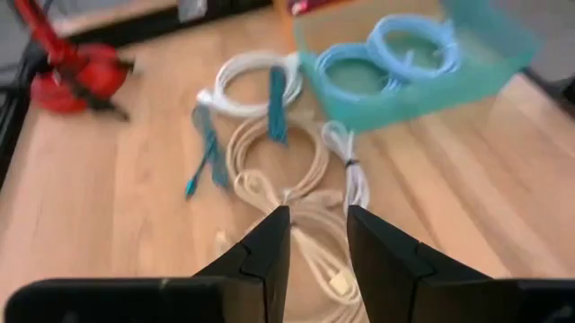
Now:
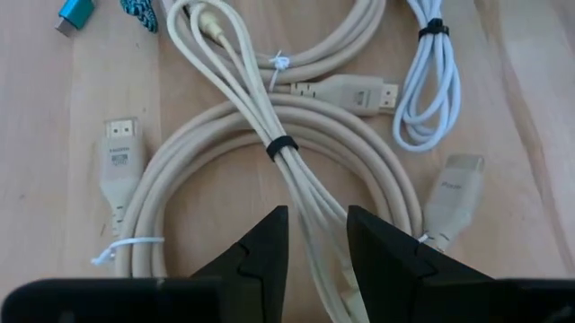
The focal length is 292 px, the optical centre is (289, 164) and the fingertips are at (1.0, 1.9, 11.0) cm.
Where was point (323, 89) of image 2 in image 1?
[308, 199]
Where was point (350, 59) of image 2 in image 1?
[317, 184]
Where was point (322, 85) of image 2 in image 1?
[307, 197]
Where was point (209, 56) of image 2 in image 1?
[253, 196]
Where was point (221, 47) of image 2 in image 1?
[259, 193]
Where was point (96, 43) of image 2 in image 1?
[200, 202]
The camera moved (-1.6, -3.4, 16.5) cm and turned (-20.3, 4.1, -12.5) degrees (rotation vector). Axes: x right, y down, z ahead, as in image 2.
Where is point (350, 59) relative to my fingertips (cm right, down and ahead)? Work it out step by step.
Match in image 1: (317, 184)
Lens distortion: small
Corrected for the turn = (317, 184) rotated by (20.3, -4.1, 12.5) degrees = (303, 83)
Shift in x = 303 - 350 = -47 px
Pixels from centre = 303 - 289 = 14 px
Depth = (focal length * move right - pixels from centre * move ahead) / shift = (292 * (-1.6) - 14 * 16.5) / (-47) = (-467.2 - 231) / (-47) = -698.2 / (-47) = 14.9 cm
Right of the camera = (x - centre x) * depth / focal length = (350 - 289) * 14.9 / 292 = 3.1 cm
Down from the camera = (y - centre y) * depth / focal length = (59 - 164) * 14.9 / 292 = -5.4 cm
Offset = (right, down, depth) - fingertips = (3.1, -5.4, 14.9) - (1.0, 1.9, 11.0) = (2.1, -7.3, 3.9) cm
Would the fingertips close on that exact spot? no
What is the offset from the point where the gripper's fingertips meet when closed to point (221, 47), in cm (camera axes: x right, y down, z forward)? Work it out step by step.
Match in image 1: (259, 193)
Lens distortion: small, but the shift is too small to rely on once the turn is undone
Depth ≈ 13.5 cm
Right of the camera = (x - centre x) * depth / focal length = (221 - 289) * 13.5 / 292 = -3.1 cm
Down from the camera = (y - centre y) * depth / focal length = (47 - 164) * 13.5 / 292 = -5.4 cm
Offset = (right, down, depth) - fingertips = (-3.1, -5.4, 13.5) - (1.0, 1.9, 11.0) = (-4.1, -7.3, 2.5) cm
Would the fingertips close on that exact spot? no
